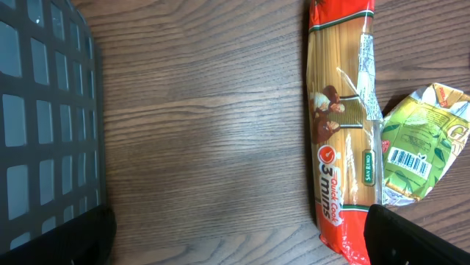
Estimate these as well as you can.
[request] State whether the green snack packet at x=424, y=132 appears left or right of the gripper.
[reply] right
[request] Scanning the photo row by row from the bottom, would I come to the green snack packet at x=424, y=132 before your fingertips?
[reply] No.
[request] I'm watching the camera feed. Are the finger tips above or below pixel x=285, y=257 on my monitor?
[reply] The finger tips appear above pixel x=285, y=257 in the picture.
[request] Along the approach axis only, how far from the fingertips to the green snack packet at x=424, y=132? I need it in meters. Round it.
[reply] Around 0.14 meters to go.
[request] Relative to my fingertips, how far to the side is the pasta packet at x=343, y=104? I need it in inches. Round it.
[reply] Looks like 4 inches to the right.
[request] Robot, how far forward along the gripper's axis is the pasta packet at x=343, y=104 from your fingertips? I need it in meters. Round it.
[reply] 0.14 meters or so.
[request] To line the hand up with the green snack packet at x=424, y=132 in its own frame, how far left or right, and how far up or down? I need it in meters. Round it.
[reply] You'd move 0.19 meters to the right and 0.03 meters down.
